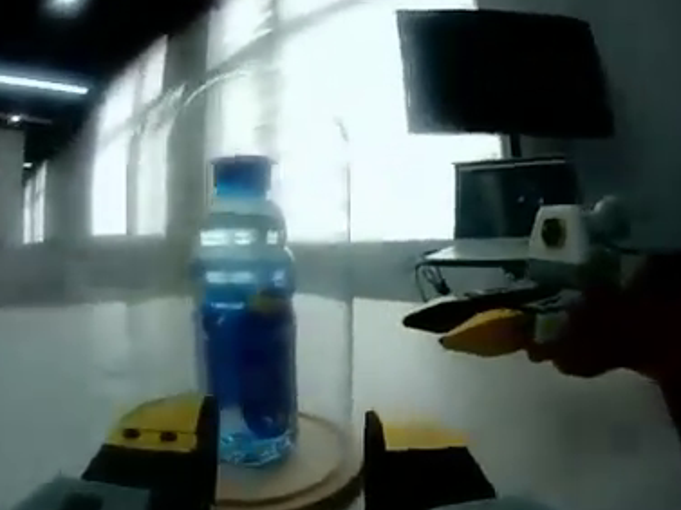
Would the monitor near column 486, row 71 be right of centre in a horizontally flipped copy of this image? no
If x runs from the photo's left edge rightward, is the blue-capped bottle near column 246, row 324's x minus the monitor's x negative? yes
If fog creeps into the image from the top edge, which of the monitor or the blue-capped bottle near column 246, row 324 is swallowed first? the monitor
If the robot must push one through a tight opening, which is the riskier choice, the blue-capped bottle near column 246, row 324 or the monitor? the monitor
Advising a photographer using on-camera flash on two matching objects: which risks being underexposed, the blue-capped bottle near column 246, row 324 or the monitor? the monitor
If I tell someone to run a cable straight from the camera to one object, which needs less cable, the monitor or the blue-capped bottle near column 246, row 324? the blue-capped bottle
